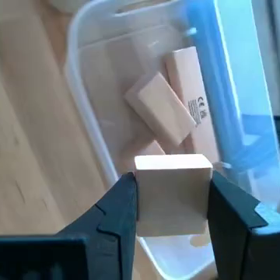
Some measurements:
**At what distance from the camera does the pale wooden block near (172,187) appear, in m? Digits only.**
0.101

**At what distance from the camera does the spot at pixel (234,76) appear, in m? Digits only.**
0.241

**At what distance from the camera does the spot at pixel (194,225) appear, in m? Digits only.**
0.105

